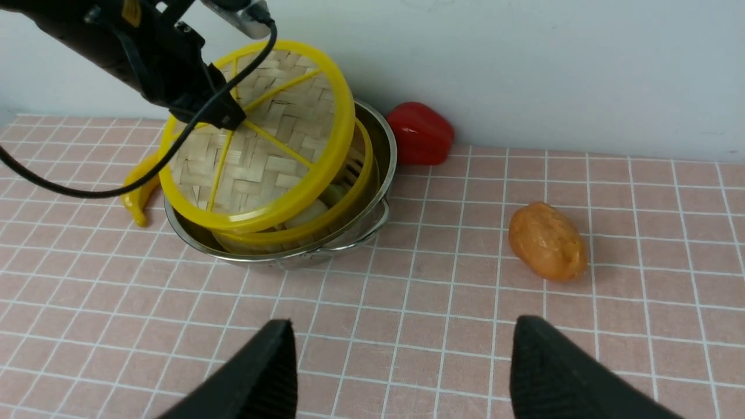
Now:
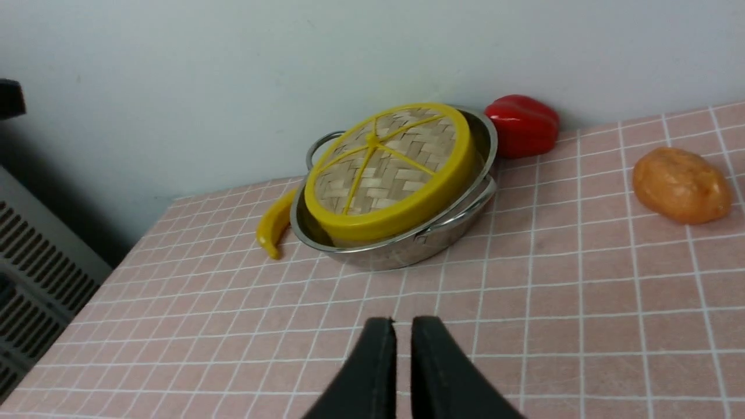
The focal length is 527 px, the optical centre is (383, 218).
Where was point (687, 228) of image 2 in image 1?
[544, 280]
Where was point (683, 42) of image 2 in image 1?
[577, 96]
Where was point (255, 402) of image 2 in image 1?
[112, 394]
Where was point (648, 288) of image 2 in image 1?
[502, 332]
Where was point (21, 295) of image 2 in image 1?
out of view
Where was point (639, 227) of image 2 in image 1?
[505, 269]
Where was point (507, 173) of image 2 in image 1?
[399, 179]
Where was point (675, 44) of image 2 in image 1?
[570, 95]
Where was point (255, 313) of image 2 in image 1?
[115, 288]
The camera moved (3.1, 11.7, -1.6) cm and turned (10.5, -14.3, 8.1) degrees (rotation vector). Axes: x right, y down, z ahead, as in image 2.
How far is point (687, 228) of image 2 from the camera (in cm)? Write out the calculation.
Match in image 1: (544, 280)
Lens distortion: small
Without the rotation = (544, 280) rotated by (-10.5, 14.3, -8.1) degrees = (729, 358)
Disparity in y = 358 − 228 = 130 px
Pixels from centre = 358 − 218 = 140 px
Depth = (focal length × move down − pixels from centre × move ahead) / disparity = (527 × 11.7 − 140 × (-1.6)) / 130 = (6165.9 − (-224)) / 130 = 6389.9 / 130 = 49.2 cm
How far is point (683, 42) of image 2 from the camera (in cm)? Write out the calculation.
Match in image 1: (577, 96)
Lens distortion: small
Without the rotation = (577, 96) rotated by (-10.5, 14.3, -8.1) degrees = (720, 147)
Disparity in y = 147 − 42 = 105 px
Pixels from centre = 147 − 218 = -71 px
Depth = (focal length × move down − pixels from centre × move ahead) / disparity = (527 × 11.7 − (-71) × (-1.6)) / 105 = (6165.9 − 113.6) / 105 = 6052.3 / 105 = 57.6 cm
